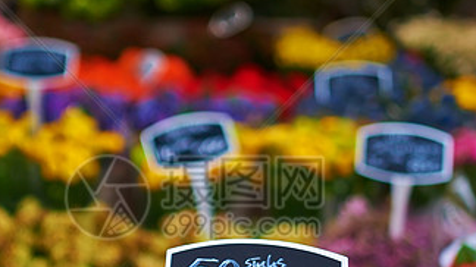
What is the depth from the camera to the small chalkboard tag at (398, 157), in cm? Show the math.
Edge pixels: (355, 149), (453, 157)
Real size across the view ≈ 23.4 cm
Size in pixels = √((453 - 355)² + (157 - 149)²) = 98 px
Focal length ≈ 980 px
Distance from the camera = focal length · real size / size in pixels = 980 · 23.4 / 98 = 234.0 cm
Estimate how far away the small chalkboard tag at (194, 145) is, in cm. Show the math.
Edge pixels: (143, 152), (235, 129)
Real size across the view ≈ 21.6 cm
Size in pixels = √((235 - 143)² + (152 - 129)²) = 95 px
Distance from the camera = focal length · real size / size in pixels = 980 · 21.6 / 95 = 222.8 cm
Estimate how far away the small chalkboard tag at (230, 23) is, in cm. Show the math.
Edge pixels: (208, 32), (252, 10)
Real size across the view ≈ 21.1 cm
Size in pixels = √((252 - 208)² + (32 - 10)²) = 49 px
Distance from the camera = focal length · real size / size in pixels = 980 · 21.1 / 49 = 422.0 cm
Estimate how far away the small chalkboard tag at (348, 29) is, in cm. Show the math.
Edge pixels: (326, 36), (372, 21)
Real size across the view ≈ 21.1 cm
Size in pixels = √((372 - 326)² + (36 - 21)²) = 48 px
Distance from the camera = focal length · real size / size in pixels = 980 · 21.1 / 48 = 430.8 cm
